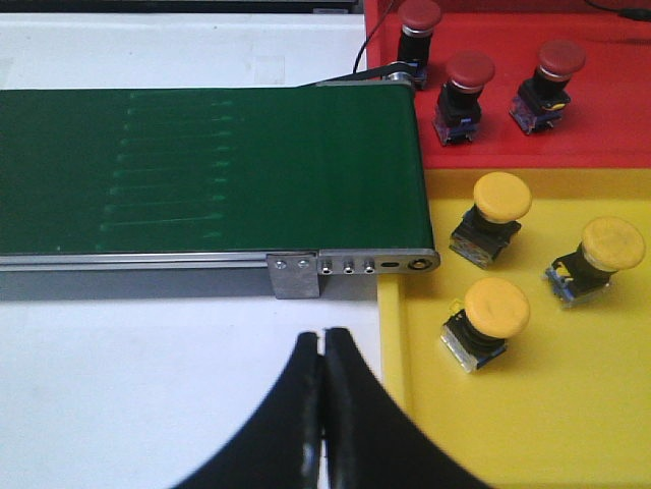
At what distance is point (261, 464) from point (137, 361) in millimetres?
329

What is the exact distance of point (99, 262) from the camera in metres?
0.33

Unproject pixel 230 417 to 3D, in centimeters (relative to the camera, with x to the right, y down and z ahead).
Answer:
(-6.2, 12.5, 34.2)

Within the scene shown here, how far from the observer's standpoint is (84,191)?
0.35m

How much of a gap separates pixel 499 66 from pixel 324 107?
8.81 inches

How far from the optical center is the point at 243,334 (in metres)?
0.37

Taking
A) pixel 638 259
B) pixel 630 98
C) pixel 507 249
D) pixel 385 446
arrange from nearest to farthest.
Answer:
pixel 385 446
pixel 638 259
pixel 507 249
pixel 630 98

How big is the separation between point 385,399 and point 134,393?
0.32 meters

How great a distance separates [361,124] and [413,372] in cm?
18.5

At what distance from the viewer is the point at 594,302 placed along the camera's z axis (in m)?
0.38

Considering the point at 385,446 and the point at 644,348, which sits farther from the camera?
the point at 644,348

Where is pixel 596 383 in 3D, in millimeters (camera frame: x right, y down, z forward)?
(189, 103, 347)

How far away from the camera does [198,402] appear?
347 mm

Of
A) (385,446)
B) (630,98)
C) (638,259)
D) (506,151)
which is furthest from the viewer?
(630,98)

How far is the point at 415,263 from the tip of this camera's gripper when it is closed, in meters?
0.23

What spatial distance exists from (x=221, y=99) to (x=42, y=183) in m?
0.14

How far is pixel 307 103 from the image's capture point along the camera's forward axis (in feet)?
1.28

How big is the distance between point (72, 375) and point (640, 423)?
38.9cm

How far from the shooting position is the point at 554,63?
0.40 m

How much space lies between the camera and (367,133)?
37.5 cm

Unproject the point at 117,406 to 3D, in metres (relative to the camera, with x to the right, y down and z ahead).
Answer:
(-0.141, 0.119, 0.347)

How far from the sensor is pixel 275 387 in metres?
0.09

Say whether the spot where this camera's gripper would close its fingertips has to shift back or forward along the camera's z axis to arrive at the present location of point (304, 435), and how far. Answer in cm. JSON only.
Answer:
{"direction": "back", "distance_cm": 4.4}

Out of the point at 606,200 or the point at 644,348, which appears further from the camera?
the point at 606,200

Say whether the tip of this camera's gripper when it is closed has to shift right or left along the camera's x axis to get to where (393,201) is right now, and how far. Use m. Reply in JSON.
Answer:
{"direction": "right", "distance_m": 0.046}

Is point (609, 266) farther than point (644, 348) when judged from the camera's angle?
No

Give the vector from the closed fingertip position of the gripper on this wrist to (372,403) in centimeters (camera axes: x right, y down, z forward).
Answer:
(0.5, -0.4, -3.5)
